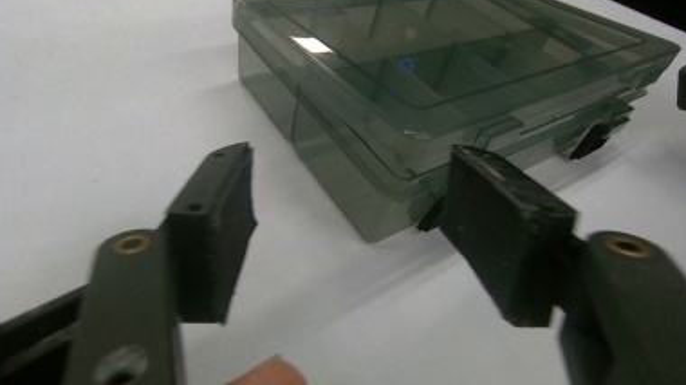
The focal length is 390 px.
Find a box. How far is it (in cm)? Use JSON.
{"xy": [396, 69], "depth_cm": 18.2}
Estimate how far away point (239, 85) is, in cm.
22.3
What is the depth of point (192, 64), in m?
0.231
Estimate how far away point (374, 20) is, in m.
0.245
